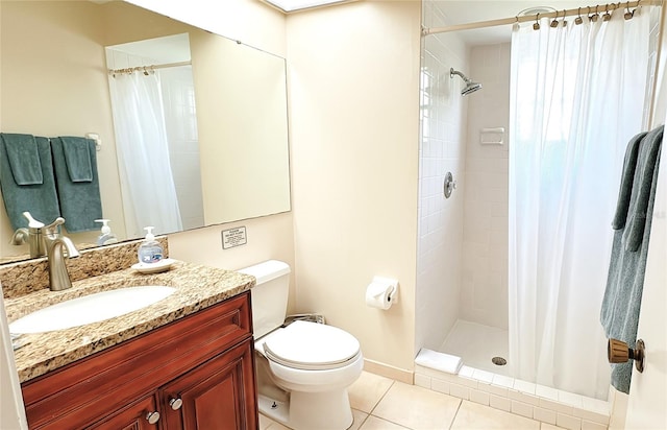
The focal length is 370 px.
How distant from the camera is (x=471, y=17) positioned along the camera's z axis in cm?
232

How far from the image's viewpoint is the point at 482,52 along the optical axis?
274cm

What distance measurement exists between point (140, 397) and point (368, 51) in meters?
1.87

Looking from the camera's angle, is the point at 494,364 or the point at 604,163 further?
the point at 494,364

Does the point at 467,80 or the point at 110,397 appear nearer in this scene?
the point at 110,397

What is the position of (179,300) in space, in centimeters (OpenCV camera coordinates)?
(-49, 27, 118)

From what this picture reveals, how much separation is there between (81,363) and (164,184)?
946 mm

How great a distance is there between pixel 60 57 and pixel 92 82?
0.12 meters

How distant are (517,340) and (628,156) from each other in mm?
1188

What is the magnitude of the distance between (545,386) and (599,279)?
641 mm

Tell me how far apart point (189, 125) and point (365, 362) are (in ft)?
5.57

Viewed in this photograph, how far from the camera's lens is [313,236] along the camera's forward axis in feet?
7.84

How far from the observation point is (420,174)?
79.4 inches

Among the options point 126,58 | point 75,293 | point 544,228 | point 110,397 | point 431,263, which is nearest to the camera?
point 110,397

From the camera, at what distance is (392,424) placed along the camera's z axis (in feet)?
6.13

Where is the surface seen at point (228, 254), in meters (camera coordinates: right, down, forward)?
(-0.56, 0.21, 1.99)

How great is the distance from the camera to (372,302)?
2.07m

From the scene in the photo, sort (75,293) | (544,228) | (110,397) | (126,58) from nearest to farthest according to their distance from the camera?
(110,397) < (75,293) < (126,58) < (544,228)

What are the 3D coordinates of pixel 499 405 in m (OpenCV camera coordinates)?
(0.88, 1.00, 1.95)

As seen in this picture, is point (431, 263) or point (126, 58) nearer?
point (126, 58)

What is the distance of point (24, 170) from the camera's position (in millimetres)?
1248

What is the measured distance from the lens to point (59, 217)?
1.35 meters

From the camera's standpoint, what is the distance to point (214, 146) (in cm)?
192
